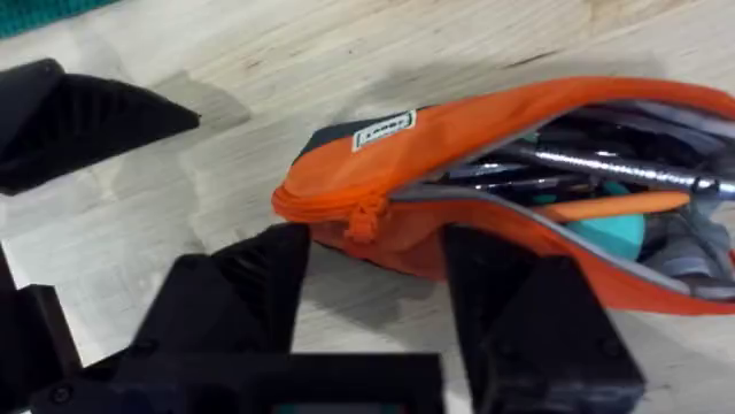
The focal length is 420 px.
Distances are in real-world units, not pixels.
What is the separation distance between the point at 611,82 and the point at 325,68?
170 millimetres

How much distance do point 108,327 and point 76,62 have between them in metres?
0.20

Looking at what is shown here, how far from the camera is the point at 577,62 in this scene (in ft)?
0.79

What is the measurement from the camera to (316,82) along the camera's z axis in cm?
27.0

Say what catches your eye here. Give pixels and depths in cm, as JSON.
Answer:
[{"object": "silvery grey pen", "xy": [620, 167], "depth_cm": 19.6}, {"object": "orange pen", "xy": [609, 207], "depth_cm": 20.3}]

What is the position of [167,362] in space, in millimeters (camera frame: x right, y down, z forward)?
(-50, 39, 102)

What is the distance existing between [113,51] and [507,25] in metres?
0.27

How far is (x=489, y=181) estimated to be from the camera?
221 millimetres

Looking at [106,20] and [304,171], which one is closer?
[304,171]

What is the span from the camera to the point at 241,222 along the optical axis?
11.51 inches

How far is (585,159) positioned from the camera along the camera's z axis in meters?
0.20

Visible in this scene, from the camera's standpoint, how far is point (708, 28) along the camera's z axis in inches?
8.87

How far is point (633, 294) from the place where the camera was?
207 millimetres

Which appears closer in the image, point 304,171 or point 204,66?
point 304,171

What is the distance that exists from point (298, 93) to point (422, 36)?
0.282 ft

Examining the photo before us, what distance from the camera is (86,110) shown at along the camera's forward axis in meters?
0.20

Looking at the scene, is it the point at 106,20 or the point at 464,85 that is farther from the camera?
the point at 106,20

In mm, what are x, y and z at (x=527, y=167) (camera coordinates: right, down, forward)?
(80, -17, 218)
